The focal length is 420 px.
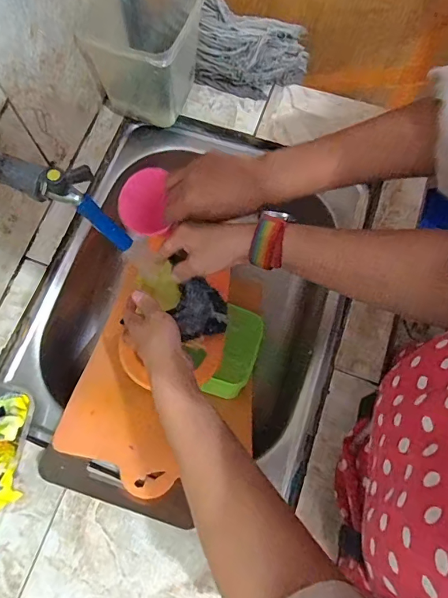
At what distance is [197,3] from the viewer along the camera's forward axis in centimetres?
53.8

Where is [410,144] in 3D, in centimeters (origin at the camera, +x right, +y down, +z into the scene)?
(16.1, -13.6, 37.4)

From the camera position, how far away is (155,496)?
0.470 meters

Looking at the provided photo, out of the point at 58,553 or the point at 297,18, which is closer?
the point at 58,553

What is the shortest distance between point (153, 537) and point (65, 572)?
100 millimetres

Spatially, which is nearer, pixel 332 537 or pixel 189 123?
pixel 332 537

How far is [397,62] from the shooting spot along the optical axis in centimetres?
77.2

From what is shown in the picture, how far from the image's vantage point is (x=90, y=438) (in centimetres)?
50.7

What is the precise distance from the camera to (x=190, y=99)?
0.627 m

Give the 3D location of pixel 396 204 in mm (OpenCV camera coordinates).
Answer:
(231, -129, 583)

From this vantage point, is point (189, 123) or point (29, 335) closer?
point (29, 335)

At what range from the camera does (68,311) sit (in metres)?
0.682

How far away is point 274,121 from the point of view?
2.073 feet

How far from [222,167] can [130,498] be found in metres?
0.369

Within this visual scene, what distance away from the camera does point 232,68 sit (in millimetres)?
602

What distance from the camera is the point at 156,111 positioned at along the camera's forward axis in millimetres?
582

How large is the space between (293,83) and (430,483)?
23.22 inches

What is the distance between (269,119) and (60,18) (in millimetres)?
320

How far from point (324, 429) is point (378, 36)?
2.135ft

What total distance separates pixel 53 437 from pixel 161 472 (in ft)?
0.453

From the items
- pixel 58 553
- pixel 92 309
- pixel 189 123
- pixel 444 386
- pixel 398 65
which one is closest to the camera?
pixel 444 386

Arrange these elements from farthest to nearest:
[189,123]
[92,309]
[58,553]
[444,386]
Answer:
[92,309], [189,123], [58,553], [444,386]

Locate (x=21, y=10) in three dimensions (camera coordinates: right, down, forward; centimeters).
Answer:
(-20.2, -28.7, 38.6)
